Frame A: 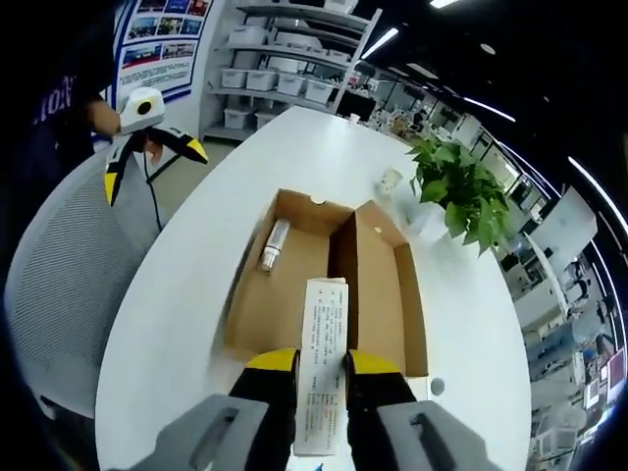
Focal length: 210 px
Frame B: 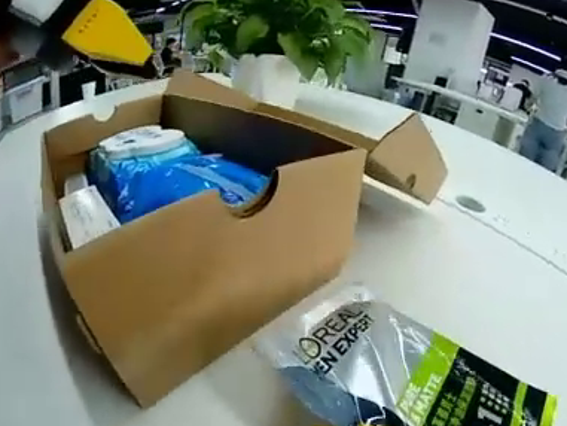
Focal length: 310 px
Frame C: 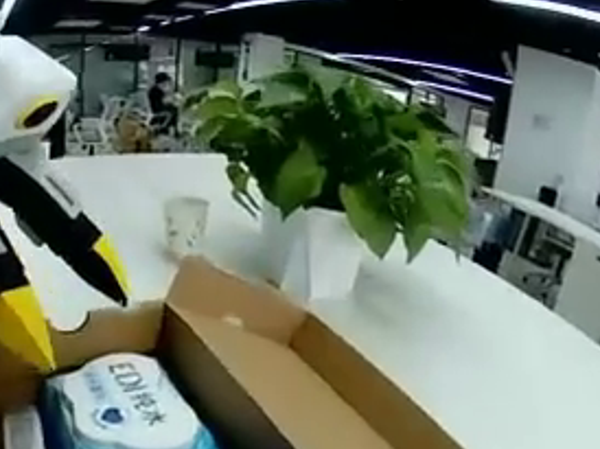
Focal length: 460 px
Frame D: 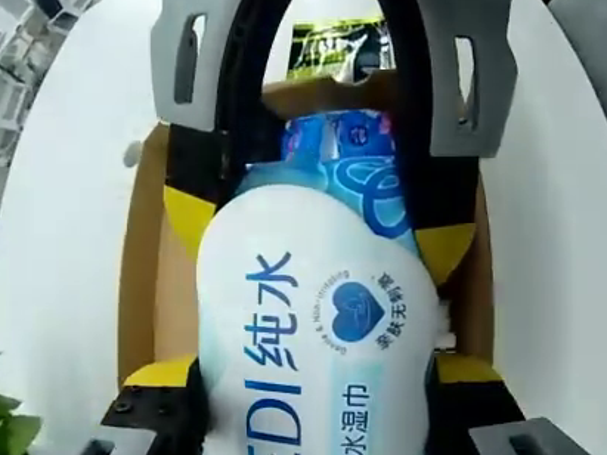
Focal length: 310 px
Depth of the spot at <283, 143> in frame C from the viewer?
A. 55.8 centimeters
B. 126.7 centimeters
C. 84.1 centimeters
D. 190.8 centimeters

A. 55.8 centimeters

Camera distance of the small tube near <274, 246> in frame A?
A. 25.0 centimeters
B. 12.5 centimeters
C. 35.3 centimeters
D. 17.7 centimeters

C. 35.3 centimeters

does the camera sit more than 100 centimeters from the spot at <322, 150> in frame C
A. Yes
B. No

B. No

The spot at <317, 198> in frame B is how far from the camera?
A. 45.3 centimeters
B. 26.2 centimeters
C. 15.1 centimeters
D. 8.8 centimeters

C. 15.1 centimeters

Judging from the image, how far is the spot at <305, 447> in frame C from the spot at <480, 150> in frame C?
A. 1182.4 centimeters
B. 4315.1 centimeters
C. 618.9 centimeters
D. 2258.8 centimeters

C. 618.9 centimeters

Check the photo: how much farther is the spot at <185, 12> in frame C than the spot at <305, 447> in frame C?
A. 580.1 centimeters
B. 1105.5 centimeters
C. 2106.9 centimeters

A. 580.1 centimeters

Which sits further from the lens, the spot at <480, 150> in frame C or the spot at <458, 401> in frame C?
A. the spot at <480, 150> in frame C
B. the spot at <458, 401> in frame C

A. the spot at <480, 150> in frame C

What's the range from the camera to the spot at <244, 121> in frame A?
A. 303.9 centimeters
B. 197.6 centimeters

B. 197.6 centimeters

